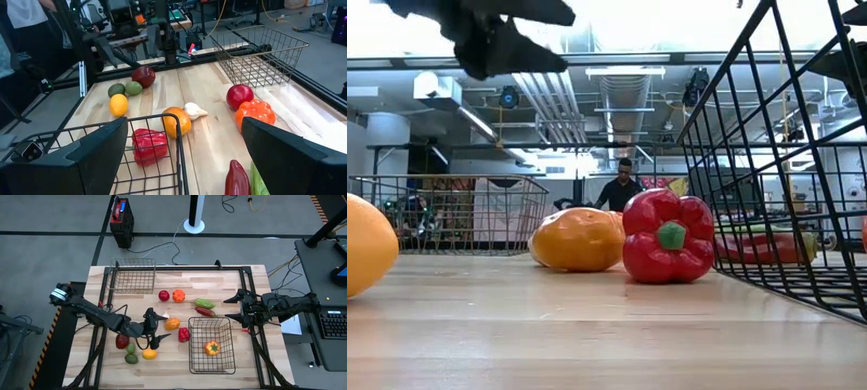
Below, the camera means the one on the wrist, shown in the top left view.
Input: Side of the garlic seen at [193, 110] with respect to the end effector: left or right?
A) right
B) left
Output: A)
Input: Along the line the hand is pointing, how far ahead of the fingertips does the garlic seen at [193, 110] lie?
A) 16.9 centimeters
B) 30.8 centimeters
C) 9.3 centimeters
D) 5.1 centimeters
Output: B)
